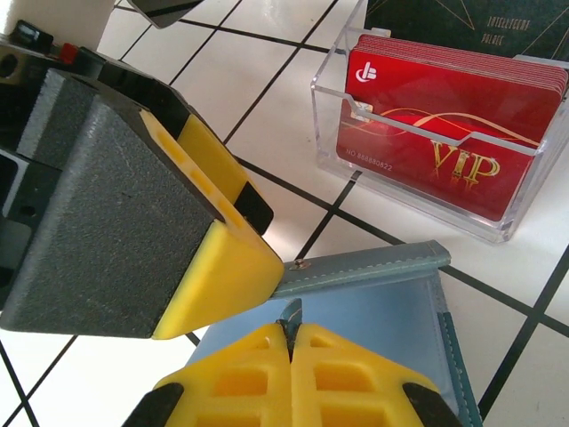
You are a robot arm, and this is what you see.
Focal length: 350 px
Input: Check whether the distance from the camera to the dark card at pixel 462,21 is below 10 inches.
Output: Yes.
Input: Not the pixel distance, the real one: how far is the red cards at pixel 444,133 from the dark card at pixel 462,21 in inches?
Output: 1.9 inches.
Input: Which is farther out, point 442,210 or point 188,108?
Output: Point 442,210.
